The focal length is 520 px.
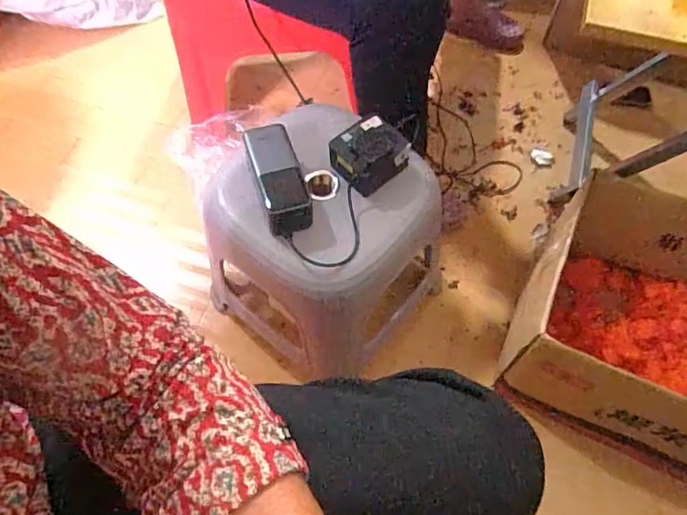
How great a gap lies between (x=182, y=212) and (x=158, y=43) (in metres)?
0.56

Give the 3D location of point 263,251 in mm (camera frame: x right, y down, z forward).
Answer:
(-95, -8, 620)

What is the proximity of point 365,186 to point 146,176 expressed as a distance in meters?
0.62

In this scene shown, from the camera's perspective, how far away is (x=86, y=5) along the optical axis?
1.26 metres

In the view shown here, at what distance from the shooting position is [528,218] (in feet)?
3.33

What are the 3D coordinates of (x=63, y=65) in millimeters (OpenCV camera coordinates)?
(-693, -477, 1291)

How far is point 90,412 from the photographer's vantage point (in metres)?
0.30

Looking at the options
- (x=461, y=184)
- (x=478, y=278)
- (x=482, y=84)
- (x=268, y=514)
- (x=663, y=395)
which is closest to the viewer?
(x=268, y=514)

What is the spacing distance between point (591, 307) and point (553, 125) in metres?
0.48

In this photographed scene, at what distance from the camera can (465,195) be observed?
3.423 feet

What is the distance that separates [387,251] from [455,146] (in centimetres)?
57.6

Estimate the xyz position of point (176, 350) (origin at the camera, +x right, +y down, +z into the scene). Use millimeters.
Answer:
(-101, 56, 316)

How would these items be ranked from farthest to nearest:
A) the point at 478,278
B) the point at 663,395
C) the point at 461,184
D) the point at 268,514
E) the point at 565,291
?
1. the point at 461,184
2. the point at 478,278
3. the point at 565,291
4. the point at 663,395
5. the point at 268,514

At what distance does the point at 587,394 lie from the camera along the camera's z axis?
0.71 meters

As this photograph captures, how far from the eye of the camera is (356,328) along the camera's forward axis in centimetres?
86.6

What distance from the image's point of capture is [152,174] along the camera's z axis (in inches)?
42.56

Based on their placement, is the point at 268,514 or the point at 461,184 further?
the point at 461,184

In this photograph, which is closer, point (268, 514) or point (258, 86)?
point (268, 514)

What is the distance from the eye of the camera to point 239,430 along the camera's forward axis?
0.29 metres

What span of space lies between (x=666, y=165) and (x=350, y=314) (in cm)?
81.6

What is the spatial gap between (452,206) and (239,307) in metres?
0.46

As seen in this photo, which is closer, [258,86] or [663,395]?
[663,395]

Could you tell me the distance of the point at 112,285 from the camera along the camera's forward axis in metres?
0.31
